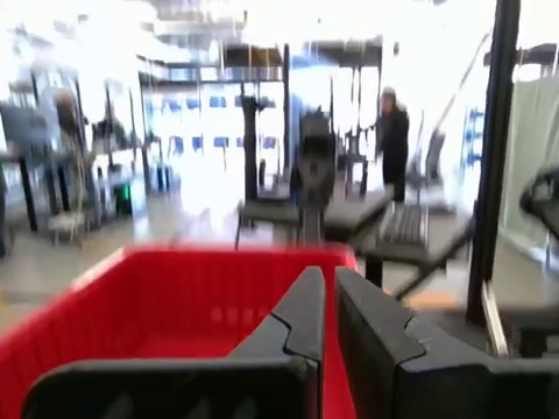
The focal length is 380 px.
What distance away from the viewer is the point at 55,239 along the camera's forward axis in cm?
400.4

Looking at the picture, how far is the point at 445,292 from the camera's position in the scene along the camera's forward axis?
36.87 inches

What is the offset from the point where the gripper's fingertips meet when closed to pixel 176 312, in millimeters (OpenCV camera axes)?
(-216, 183, 637)

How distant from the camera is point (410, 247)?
1.105m

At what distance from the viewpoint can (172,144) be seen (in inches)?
199.18

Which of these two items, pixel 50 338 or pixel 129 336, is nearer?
pixel 50 338

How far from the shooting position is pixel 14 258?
3.535m

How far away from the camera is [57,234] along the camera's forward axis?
12.872 feet

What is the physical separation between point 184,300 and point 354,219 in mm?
630

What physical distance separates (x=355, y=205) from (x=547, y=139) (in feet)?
9.844

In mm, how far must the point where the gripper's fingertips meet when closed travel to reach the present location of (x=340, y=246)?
1069

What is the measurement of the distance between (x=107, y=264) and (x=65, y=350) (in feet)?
0.566

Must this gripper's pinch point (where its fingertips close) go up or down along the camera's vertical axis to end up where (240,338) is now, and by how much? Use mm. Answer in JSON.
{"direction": "down", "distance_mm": 234}

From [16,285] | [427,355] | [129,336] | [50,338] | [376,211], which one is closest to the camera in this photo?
[427,355]

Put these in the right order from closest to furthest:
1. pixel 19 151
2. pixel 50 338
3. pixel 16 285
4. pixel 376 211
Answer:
pixel 50 338 → pixel 376 211 → pixel 16 285 → pixel 19 151

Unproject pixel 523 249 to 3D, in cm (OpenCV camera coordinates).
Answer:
(237.2, 39.1, 355.3)

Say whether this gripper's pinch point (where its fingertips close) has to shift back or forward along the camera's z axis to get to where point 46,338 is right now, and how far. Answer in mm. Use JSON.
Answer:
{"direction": "forward", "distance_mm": 368}

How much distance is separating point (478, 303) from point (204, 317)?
570 millimetres

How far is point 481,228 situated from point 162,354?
0.670m

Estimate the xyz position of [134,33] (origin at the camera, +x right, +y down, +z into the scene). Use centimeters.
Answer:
(-182.5, -222.4, 480.3)

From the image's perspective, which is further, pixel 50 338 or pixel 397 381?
pixel 50 338

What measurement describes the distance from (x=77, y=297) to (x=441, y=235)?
105.6 centimetres

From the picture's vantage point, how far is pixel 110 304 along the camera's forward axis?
0.634 m

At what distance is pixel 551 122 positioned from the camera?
328.4 cm

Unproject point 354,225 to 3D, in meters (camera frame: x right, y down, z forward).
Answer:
(0.235, 0.049, 1.173)

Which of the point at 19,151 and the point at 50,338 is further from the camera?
the point at 19,151

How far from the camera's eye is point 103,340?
60.3 centimetres
